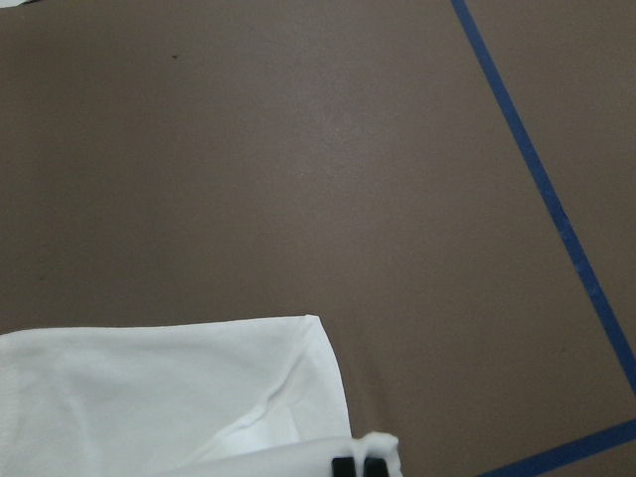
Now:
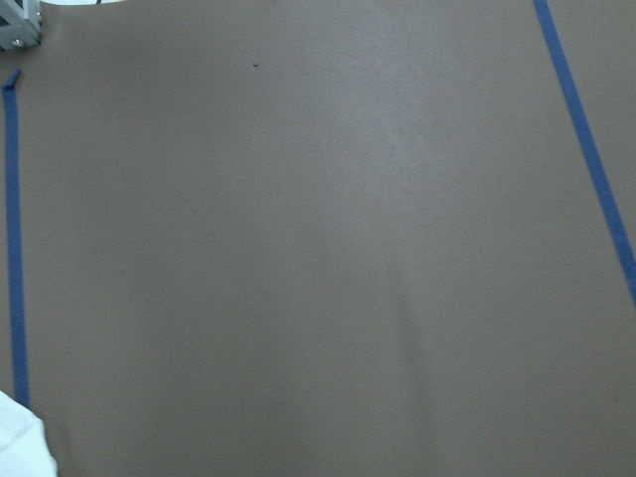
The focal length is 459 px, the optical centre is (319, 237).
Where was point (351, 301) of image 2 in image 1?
[290, 281]
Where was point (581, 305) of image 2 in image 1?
[520, 261]
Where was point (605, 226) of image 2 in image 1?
[534, 183]
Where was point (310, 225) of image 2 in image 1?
[242, 208]
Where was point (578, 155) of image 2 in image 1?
[500, 119]
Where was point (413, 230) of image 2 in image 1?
[348, 203]
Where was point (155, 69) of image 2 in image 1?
[69, 66]
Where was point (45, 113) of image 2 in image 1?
out of view
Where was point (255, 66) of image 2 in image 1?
[175, 56]
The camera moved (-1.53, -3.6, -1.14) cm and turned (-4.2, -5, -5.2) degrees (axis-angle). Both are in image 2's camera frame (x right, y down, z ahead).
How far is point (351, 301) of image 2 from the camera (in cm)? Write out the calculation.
Same point in image 1: (290, 281)
Lens distortion: small
Without the rotation = (290, 281) rotated by (4.2, 5, 5.2) degrees = (328, 246)
Parallax in y = 246 - 301 = -55 px
Pixels from centre = 246 - 237 = 9 px
Depth = (focal length * move down - pixels from centre * move ahead) / parallax = (459 * (-3.6) - 9 * (-1.14)) / (-55) = (-1652.4 - (-10.26)) / (-55) = -1642.14 / (-55) = 29.9 cm
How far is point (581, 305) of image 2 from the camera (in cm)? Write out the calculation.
Same point in image 1: (520, 261)
Lens distortion: small
Without the rotation = (520, 261) rotated by (4.2, 5, 5.2) degrees = (567, 248)
Parallax in y = 248 - 305 = -57 px
Pixels from centre = 248 - 237 = 11 px
Depth = (focal length * move down - pixels from centre * move ahead) / parallax = (459 * (-3.6) - 11 * (-1.14)) / (-57) = (-1652.4 - (-12.54)) / (-57) = -1639.86 / (-57) = 28.8 cm
